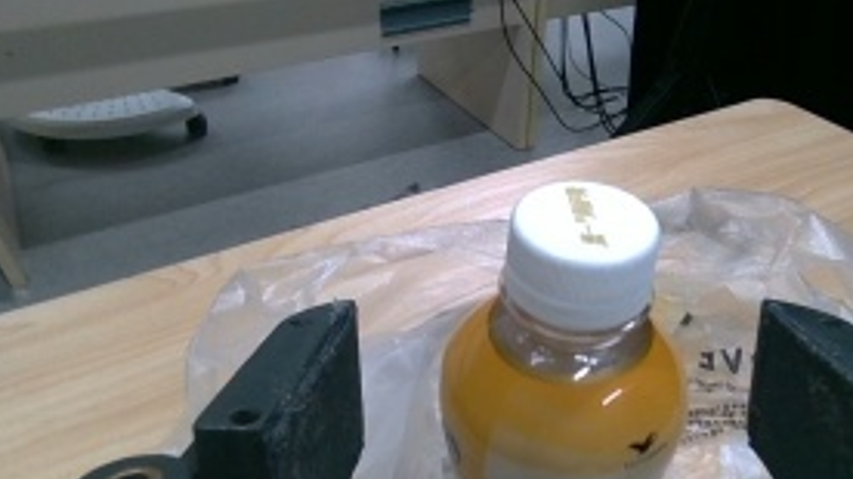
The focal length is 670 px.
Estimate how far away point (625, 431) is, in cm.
13.9
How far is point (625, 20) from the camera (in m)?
1.791
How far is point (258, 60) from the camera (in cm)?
127.9
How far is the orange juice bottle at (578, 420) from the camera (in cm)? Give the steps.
Real span ≈ 5.3 cm
Opposite edges: (444, 429), (685, 414)
Apparent span = √((685 - 444)² + (429 - 414)²) = 241 px
Depth = focal length · real span / apparent span = 670 · 5.3 / 241 = 14.7 cm
